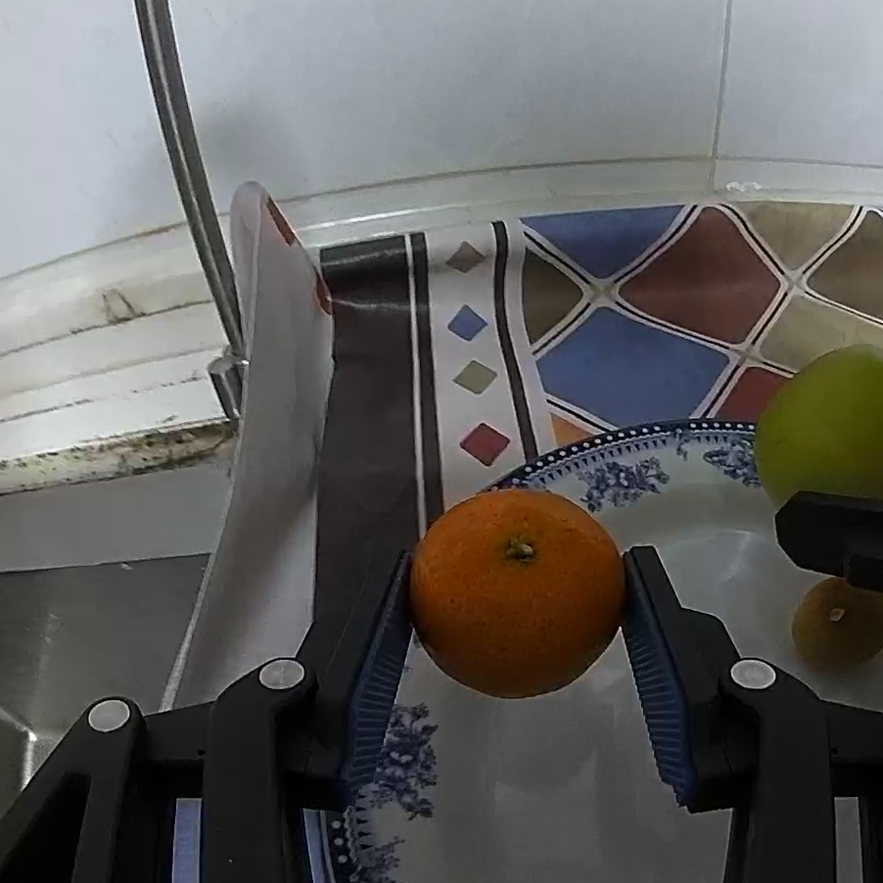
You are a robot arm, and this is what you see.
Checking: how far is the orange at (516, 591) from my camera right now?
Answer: around 9.3 centimeters
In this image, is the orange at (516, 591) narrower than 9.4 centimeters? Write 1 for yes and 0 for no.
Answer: 1
